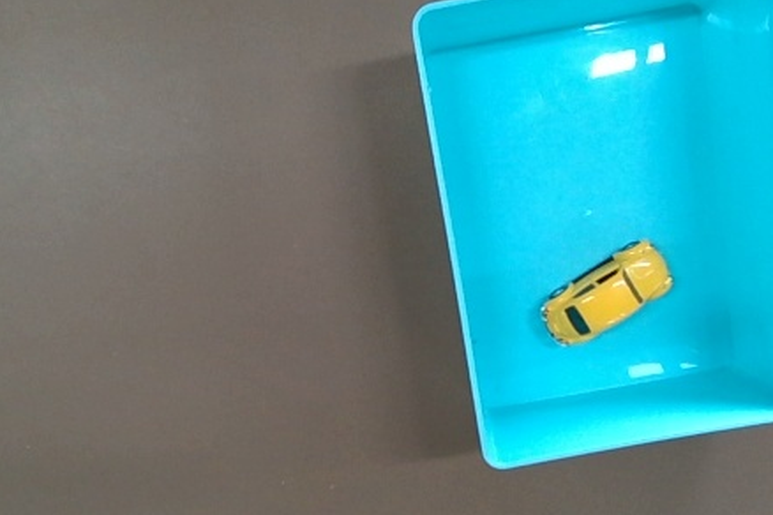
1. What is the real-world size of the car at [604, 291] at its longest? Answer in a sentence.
Measured along its longest side, the car at [604, 291] is about 10.6 centimetres.
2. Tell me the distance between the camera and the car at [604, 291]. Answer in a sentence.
In camera coordinates, the car at [604, 291] has a depth of 53.1 centimetres.
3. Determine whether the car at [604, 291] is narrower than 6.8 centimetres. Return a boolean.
true
